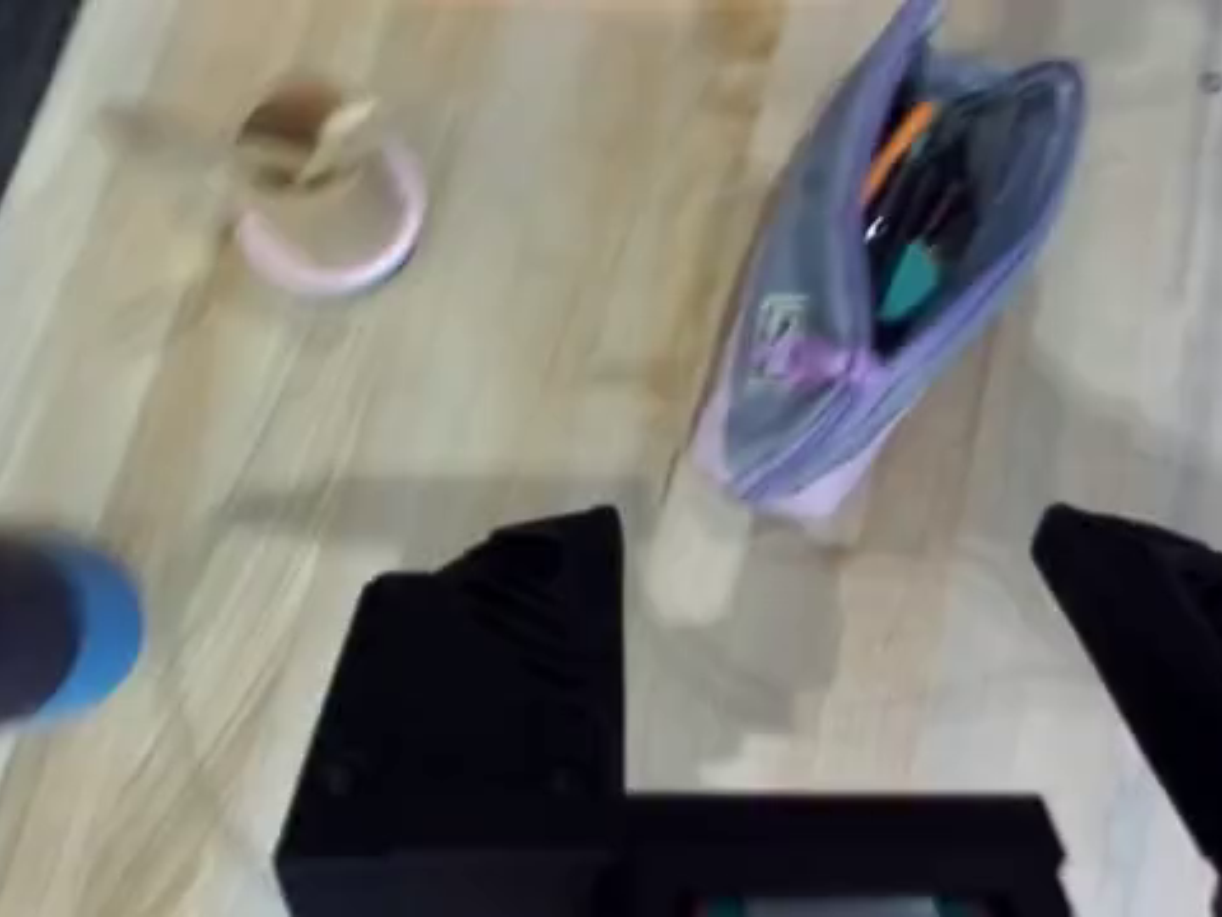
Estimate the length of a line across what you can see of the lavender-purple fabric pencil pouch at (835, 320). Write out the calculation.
Real size ≈ 22.3 cm
Edges: (724, 488), (1002, 70)
Apparent size = √((1002 − 724)² + (488 − 70)²) = 502 px
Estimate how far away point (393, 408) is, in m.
0.412
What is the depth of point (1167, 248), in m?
0.463
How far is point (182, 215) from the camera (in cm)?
41.6
